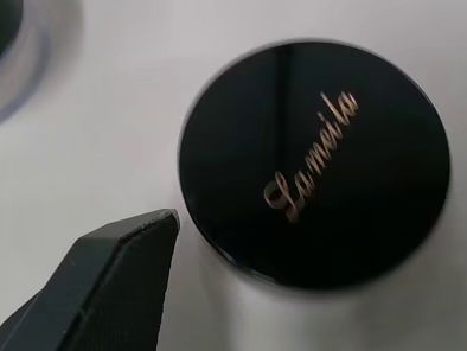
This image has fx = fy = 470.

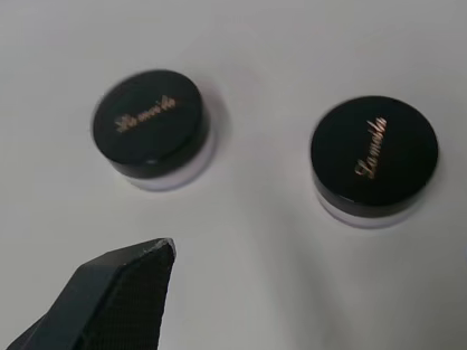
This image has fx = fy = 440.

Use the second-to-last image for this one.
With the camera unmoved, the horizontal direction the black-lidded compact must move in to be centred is left.
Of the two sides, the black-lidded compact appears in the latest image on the right.
